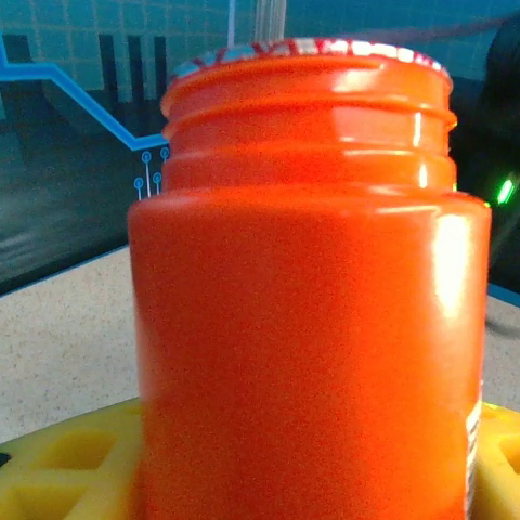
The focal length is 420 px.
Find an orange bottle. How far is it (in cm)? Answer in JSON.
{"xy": [301, 326], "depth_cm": 4.5}
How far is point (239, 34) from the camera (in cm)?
72.8
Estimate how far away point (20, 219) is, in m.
0.532
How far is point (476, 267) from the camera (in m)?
0.052
